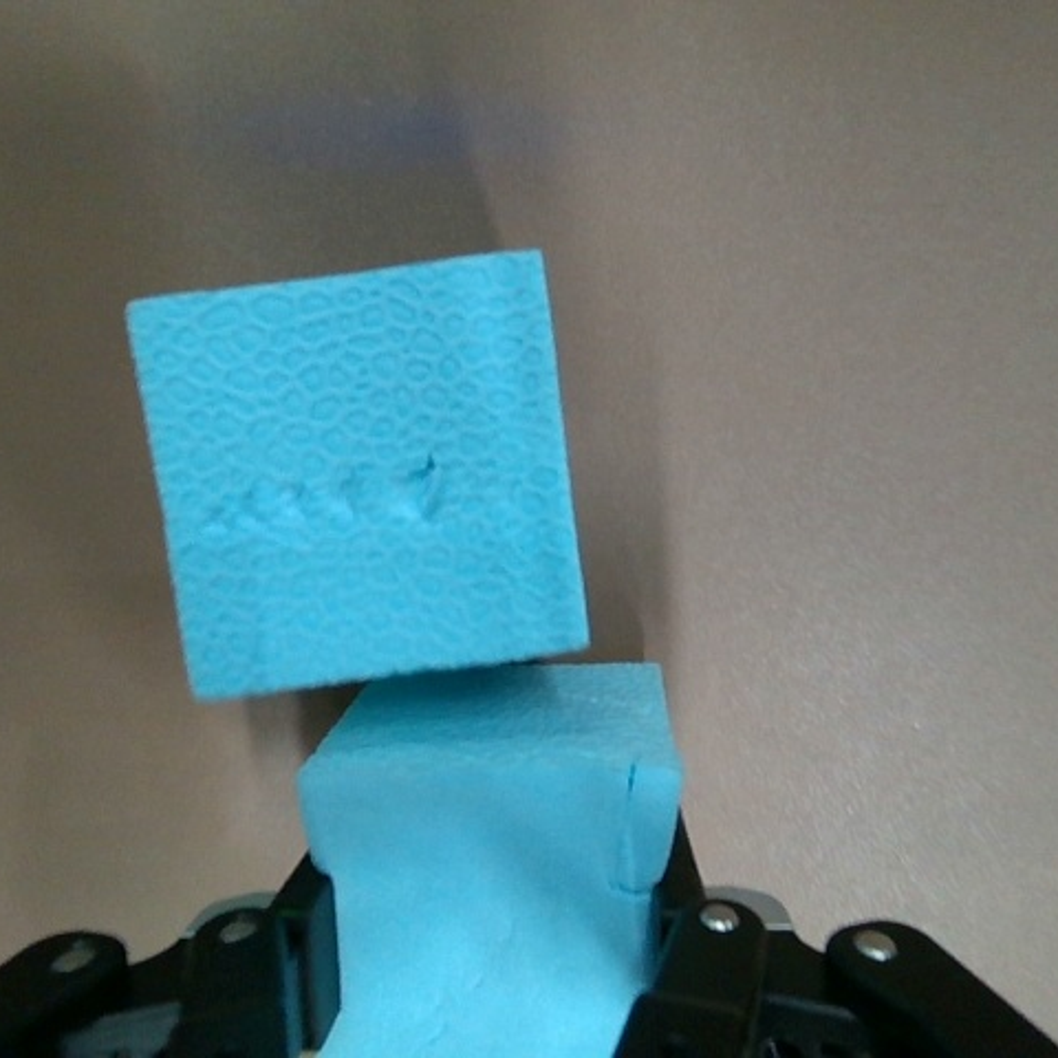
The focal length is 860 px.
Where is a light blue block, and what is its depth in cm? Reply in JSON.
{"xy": [360, 450], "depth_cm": 12.8}
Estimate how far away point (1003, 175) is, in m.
0.175
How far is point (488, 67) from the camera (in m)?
0.177
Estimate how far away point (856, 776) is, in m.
0.189
